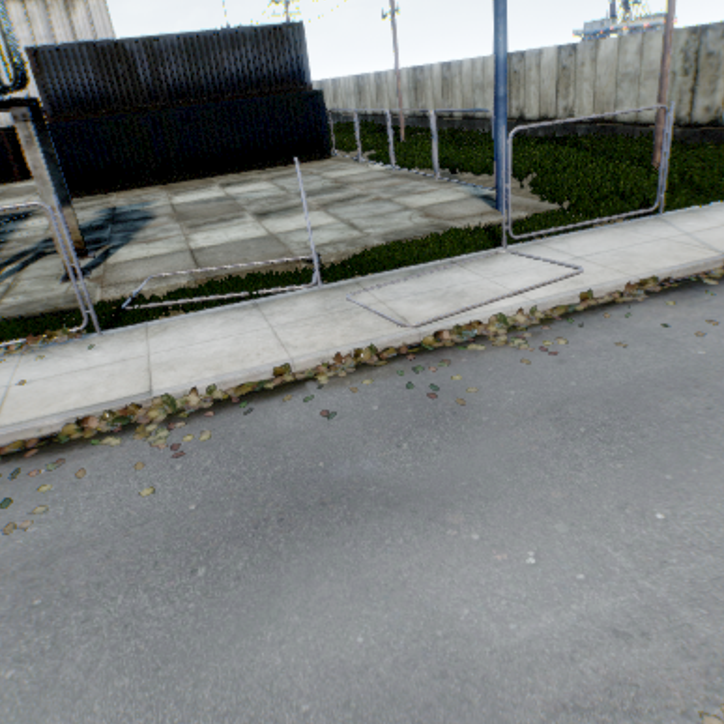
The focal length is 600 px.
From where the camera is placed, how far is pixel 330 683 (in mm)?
3814

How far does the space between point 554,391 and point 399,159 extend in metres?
20.5

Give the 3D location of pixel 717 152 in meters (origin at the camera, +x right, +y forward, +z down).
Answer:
(10.49, 17.80, -6.17)

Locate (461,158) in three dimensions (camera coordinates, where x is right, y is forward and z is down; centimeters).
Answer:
(387, 2357, -793)

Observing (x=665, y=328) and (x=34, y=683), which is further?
(x=665, y=328)

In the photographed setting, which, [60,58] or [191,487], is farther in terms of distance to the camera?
[60,58]

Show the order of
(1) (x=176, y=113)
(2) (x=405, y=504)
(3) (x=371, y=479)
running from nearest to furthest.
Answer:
1. (2) (x=405, y=504)
2. (3) (x=371, y=479)
3. (1) (x=176, y=113)

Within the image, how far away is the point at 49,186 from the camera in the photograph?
41.1ft

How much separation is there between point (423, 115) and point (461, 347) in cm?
3401

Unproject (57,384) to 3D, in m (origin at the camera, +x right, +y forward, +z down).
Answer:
(-4.16, 8.18, 0.31)

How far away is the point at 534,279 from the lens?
9.91 m

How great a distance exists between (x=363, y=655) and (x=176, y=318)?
7.40 metres

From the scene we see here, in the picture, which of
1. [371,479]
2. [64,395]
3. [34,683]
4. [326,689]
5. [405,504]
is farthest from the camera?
[64,395]

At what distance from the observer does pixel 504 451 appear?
19.5 feet

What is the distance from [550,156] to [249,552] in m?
19.3

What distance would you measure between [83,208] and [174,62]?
930 cm

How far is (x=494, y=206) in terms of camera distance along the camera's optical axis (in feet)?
50.3

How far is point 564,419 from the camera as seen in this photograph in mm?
6335

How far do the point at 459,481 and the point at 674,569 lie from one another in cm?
189

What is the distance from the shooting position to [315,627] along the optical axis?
13.9ft

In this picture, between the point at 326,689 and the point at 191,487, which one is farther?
the point at 191,487

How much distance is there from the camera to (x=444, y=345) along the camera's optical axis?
8.43 m

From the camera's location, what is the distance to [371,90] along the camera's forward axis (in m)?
45.8
